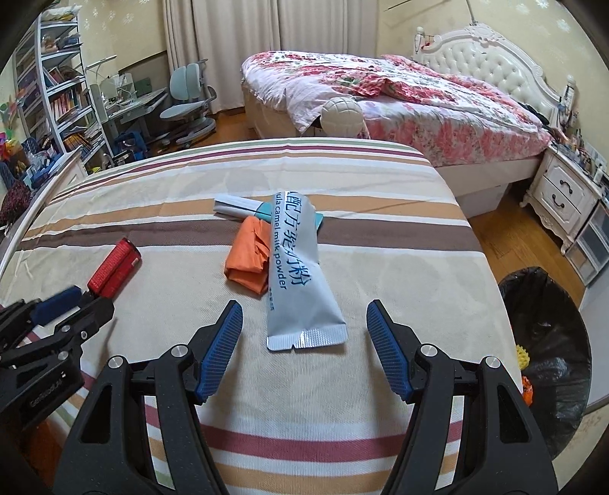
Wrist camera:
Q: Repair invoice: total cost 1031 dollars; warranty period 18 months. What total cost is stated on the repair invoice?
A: The stated total cost is 1031 dollars.
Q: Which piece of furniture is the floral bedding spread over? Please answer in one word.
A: Bed
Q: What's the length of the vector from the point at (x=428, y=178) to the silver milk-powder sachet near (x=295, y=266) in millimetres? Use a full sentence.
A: The point at (x=428, y=178) and the silver milk-powder sachet near (x=295, y=266) are 195 millimetres apart.
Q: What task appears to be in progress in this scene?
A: A gripper appears to be about to pick up a packet from a table covered with a striped cloth.
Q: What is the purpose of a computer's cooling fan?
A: To prevent overheating.
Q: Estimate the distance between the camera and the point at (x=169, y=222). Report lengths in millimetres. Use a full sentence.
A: The point at (x=169, y=222) has a depth from the camera of 189 millimetres.
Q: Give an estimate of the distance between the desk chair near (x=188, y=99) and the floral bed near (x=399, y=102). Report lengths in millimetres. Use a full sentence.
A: The distance from the desk chair near (x=188, y=99) to the floral bed near (x=399, y=102) is 2179 millimetres.
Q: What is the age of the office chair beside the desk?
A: The photo cannot show that.
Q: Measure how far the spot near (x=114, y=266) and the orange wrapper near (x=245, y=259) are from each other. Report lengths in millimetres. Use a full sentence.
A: The distance separating the spot near (x=114, y=266) and the orange wrapper near (x=245, y=259) is roughly 112 millimetres.
